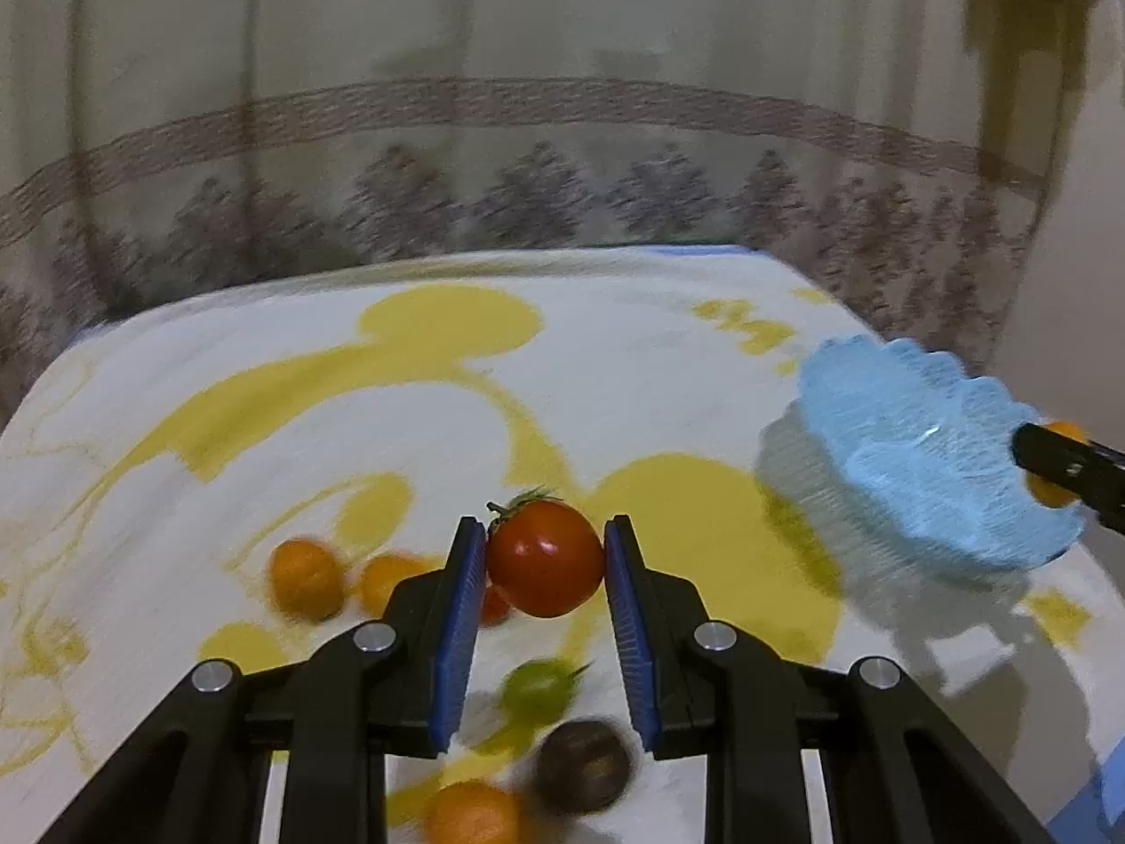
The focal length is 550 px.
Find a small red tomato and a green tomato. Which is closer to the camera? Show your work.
Small red tomato: pixel (542, 550), depth ≈ 11.5 cm
Green tomato: pixel (538, 691), depth ≈ 19.4 cm
Compare the depths: 11.5 < 19.4
Closer: small red tomato
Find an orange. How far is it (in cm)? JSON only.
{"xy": [473, 819], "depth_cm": 14.3}
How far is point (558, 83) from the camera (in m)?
0.50
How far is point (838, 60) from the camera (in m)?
0.50
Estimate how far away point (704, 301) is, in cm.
46.6
